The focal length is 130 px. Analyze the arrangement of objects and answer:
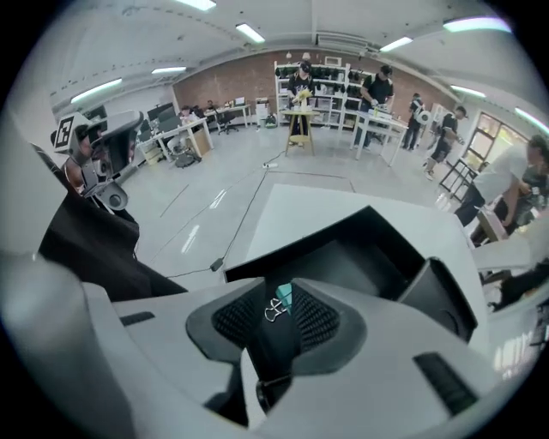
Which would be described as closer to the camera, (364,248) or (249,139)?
(364,248)

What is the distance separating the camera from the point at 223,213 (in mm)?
1378

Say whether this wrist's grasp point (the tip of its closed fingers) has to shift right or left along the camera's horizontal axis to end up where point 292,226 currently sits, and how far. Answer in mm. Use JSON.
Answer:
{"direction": "right", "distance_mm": 35}

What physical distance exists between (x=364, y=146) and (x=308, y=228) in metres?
3.403

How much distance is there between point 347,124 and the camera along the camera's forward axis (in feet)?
10.844

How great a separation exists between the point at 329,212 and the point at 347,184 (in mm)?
1588

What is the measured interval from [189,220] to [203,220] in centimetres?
21.0

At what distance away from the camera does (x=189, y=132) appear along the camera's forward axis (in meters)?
2.063

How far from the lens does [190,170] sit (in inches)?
84.94

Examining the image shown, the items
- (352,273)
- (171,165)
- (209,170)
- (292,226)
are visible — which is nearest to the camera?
(352,273)

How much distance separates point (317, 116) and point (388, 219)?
4469mm

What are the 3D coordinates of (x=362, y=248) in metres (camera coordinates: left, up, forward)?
(-0.152, -0.059, 0.205)

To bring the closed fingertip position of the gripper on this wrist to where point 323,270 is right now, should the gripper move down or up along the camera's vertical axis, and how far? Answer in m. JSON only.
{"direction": "down", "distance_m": 0.034}

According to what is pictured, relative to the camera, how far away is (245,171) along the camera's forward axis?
1.899 metres

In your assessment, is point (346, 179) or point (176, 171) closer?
point (346, 179)

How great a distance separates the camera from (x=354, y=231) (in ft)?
0.734

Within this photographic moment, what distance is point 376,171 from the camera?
178.3 cm

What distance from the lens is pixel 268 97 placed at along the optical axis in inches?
134.85

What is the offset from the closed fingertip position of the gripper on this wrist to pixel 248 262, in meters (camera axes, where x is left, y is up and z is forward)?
(0.028, -0.003, 0.038)

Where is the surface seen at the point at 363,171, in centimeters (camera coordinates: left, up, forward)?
(-136.6, 71.1, 179.4)

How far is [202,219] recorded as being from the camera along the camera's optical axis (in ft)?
4.401

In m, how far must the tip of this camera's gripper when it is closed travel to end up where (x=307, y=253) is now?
0.112

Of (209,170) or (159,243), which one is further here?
(209,170)

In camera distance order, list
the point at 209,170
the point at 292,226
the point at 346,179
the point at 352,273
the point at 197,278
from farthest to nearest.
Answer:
the point at 209,170 → the point at 346,179 → the point at 197,278 → the point at 292,226 → the point at 352,273

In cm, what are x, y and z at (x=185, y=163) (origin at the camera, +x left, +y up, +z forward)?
(191.0, 107.9, 223.6)

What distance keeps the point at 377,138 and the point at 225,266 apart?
15.385 ft

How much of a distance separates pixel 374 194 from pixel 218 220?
1.921m
